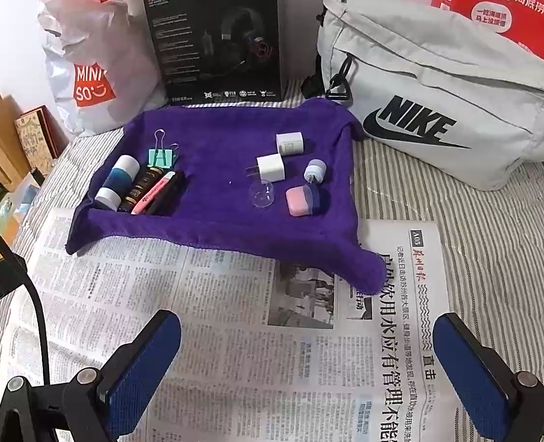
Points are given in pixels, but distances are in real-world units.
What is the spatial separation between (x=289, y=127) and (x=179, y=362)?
0.323 m

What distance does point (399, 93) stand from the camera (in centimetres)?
30.7

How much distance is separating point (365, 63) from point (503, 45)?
189mm

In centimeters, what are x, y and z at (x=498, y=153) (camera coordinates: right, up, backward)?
(26.3, 8.3, -26.8)

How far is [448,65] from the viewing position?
27.8 cm

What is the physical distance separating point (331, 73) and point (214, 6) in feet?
0.662

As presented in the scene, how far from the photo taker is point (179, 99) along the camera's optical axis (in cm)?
48.6

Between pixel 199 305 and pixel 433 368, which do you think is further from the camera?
pixel 199 305

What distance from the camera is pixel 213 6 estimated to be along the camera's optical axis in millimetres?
343

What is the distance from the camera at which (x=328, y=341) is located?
24.4 centimetres

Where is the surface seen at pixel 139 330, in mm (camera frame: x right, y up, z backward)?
(-137, -108, -264)

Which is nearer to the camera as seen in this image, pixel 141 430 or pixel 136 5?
pixel 141 430

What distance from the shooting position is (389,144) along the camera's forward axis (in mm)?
375

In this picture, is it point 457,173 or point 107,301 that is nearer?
point 107,301

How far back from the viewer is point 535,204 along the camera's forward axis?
305 millimetres

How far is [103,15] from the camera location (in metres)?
0.312

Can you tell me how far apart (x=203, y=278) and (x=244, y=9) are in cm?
36.4

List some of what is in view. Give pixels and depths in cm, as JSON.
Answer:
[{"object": "green binder clip", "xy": [163, 157], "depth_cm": 38.6}, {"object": "purple cloth", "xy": [224, 169], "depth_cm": 37.8}, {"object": "blue-and-white bottle", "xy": [118, 182], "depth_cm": 34.9}, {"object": "pink highlighter", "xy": [152, 192], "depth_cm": 35.1}, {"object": "pink case", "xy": [303, 199], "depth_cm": 31.3}, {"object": "newspaper", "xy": [252, 357], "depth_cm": 24.2}]
